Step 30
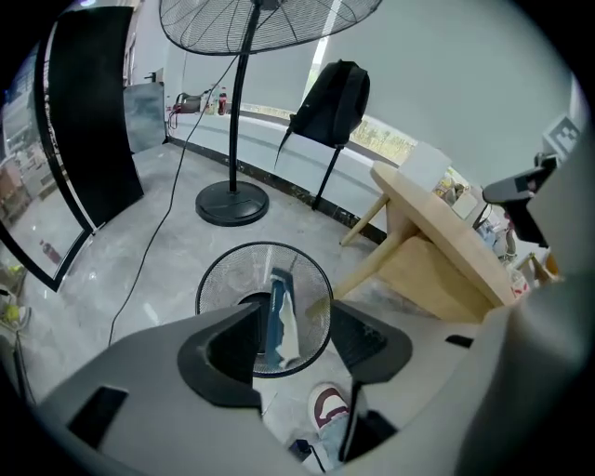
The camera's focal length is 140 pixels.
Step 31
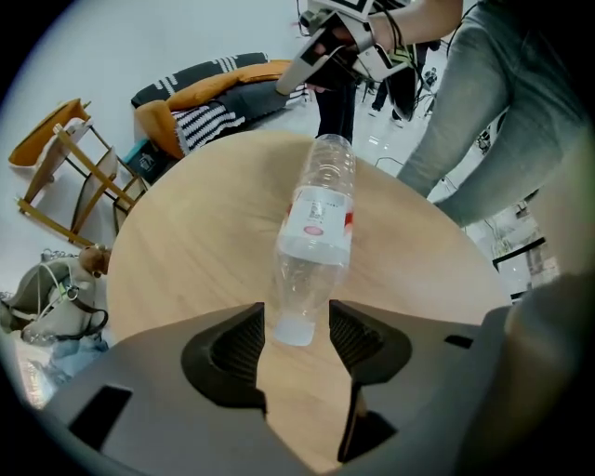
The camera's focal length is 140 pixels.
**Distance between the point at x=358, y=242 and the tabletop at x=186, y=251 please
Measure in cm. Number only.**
21.1

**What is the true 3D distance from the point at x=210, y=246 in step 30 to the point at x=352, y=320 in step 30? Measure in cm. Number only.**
57.9

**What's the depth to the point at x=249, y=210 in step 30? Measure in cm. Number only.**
65.7

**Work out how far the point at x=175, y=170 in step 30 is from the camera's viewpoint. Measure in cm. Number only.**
81.5

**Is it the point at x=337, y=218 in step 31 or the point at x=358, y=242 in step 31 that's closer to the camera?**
point at x=337, y=218 in step 31

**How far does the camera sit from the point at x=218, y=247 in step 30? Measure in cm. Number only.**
51.9

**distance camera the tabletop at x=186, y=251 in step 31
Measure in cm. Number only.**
14.8

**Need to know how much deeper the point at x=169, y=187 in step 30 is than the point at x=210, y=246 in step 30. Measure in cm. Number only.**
16.8

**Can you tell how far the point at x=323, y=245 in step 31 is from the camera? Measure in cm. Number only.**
9.5

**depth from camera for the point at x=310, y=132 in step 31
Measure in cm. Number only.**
104.3

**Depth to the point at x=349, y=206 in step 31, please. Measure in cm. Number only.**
12.0

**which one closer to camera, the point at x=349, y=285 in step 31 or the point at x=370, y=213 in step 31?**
point at x=349, y=285 in step 31

